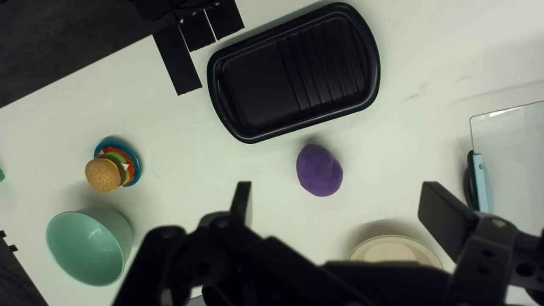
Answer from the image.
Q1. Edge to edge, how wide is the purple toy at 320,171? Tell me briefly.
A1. Looks like 82 millimeters.

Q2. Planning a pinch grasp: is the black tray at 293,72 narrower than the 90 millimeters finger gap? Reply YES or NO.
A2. NO

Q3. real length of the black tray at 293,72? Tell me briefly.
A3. Roughly 262 millimeters.

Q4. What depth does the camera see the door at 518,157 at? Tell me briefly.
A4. Around 458 millimeters.

